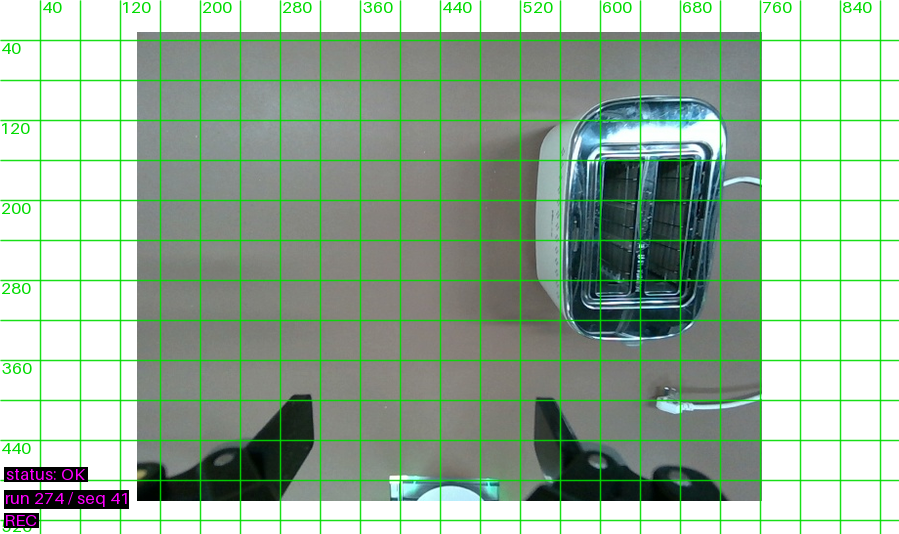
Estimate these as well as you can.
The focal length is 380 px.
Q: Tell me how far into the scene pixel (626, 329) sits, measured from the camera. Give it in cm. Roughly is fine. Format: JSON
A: {"estimate_cm": 41}
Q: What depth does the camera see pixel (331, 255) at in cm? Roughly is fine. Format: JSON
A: {"estimate_cm": 58}
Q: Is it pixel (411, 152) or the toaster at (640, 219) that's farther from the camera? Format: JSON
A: {"estimate": "pixel (411, 152)"}
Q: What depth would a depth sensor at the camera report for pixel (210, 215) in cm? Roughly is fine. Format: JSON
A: {"estimate_cm": 56}
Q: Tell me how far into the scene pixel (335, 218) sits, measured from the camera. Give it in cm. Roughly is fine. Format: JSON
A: {"estimate_cm": 56}
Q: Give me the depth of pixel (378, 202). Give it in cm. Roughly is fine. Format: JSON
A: {"estimate_cm": 56}
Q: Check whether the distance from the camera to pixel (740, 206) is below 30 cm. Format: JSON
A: {"estimate": false}
